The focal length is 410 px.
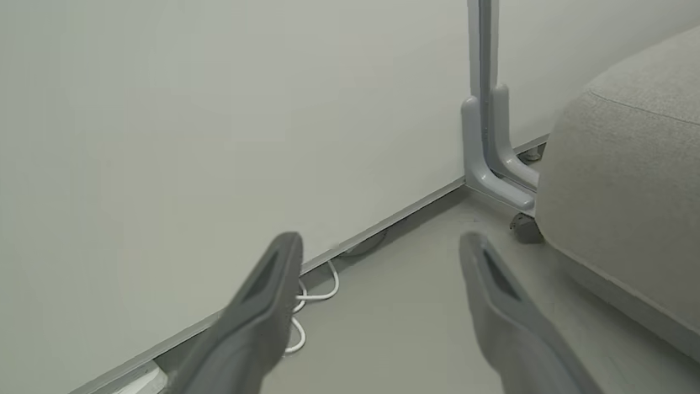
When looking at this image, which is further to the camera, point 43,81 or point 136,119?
point 136,119

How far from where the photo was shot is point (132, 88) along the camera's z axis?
495 millimetres

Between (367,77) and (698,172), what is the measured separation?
0.442 m

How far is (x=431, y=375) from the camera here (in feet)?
1.897

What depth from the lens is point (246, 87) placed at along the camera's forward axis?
1.820ft

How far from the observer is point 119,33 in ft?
1.535

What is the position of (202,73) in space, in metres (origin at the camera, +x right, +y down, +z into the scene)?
(-0.177, -0.149, 0.522)

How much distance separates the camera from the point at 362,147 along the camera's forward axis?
0.682 metres

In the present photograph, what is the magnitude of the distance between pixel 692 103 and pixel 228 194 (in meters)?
0.571

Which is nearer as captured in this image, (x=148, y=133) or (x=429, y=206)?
(x=148, y=133)

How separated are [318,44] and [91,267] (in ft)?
1.369

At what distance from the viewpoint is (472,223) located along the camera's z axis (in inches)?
32.52

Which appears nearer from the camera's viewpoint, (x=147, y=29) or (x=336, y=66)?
(x=147, y=29)

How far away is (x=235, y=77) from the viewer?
0.544 meters

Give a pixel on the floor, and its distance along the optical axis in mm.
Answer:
(401, 330), 657 mm

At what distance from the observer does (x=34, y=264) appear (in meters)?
0.517

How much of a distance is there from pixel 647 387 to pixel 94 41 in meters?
0.778

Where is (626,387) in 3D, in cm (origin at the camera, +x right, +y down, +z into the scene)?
(36.6, 25.3, 49.1)
